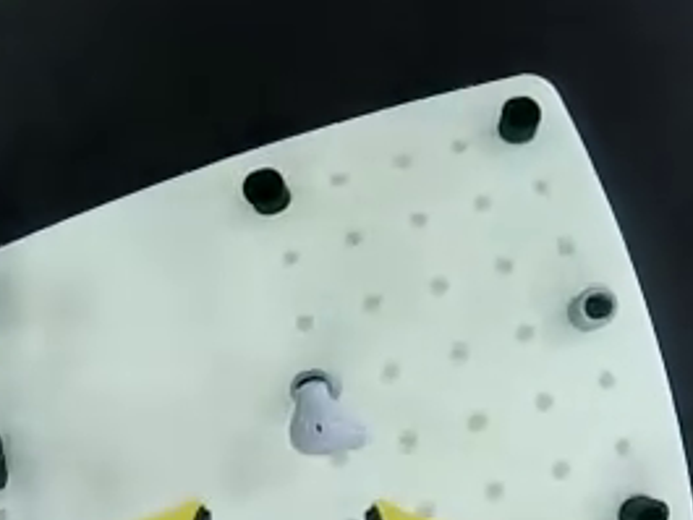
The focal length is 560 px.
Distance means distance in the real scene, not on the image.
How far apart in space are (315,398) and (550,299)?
0.246ft

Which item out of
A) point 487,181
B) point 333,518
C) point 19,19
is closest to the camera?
point 333,518

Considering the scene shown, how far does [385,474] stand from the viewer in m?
0.143

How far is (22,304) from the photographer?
0.173 metres

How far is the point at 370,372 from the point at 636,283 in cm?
8.5

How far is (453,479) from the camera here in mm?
141

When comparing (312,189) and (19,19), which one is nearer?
(312,189)

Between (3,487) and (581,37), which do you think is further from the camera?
(581,37)

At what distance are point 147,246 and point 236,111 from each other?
58 mm

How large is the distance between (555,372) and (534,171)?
0.200ft

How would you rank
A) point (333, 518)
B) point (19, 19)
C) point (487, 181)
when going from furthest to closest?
point (19, 19), point (487, 181), point (333, 518)

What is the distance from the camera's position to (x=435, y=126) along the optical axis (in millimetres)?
171

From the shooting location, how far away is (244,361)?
0.157 m

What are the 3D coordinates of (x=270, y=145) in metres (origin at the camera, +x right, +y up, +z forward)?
(-0.024, 0.038, 0.176)

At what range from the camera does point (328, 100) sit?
0.609 ft

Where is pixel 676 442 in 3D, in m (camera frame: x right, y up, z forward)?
(0.098, -0.051, 0.135)

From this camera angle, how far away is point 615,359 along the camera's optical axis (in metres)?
0.145

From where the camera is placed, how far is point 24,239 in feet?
0.592

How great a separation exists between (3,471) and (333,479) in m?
0.112

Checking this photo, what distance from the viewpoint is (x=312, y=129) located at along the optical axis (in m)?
0.183

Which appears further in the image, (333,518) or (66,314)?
(66,314)

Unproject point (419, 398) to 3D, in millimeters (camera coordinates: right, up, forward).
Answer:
(20, -38, 148)
